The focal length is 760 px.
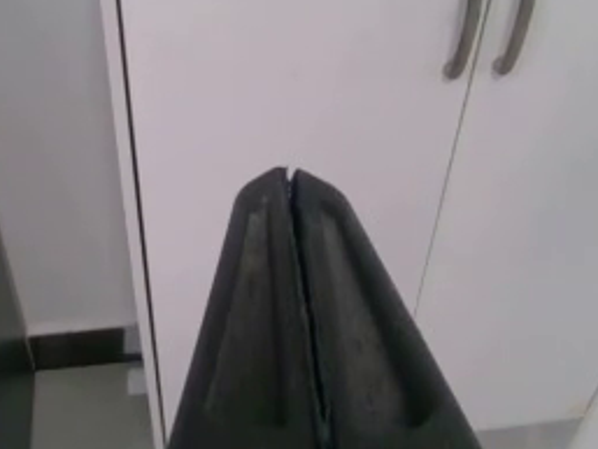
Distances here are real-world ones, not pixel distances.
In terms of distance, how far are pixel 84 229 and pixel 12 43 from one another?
27.5cm

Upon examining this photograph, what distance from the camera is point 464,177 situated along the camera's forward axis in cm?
69.7

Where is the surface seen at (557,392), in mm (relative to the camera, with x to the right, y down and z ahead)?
(312, 205, 957)

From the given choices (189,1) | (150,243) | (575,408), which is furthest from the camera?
(575,408)

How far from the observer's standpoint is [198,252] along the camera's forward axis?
27.83 inches

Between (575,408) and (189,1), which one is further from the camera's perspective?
(575,408)

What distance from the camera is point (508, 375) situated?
920mm

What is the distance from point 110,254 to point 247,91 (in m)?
0.493

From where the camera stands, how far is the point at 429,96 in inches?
24.98

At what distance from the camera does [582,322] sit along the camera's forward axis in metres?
0.863

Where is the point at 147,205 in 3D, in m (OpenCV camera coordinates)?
(-0.133, -0.016, 0.654)

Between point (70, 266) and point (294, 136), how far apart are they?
0.506 m

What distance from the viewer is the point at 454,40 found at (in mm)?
584

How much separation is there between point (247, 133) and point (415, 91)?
141 millimetres

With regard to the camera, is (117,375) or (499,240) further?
(117,375)

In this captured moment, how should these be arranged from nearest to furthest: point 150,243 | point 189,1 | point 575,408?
point 189,1, point 150,243, point 575,408

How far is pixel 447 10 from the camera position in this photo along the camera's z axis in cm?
56.7

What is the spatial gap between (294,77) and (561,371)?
535 mm

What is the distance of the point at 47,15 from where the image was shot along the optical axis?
2.575 ft

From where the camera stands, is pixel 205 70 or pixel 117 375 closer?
pixel 205 70

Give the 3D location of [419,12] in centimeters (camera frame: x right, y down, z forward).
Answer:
(8.6, -15.3, 56.0)

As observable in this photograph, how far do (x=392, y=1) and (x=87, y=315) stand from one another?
2.347 feet

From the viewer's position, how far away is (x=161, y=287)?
73.7 centimetres
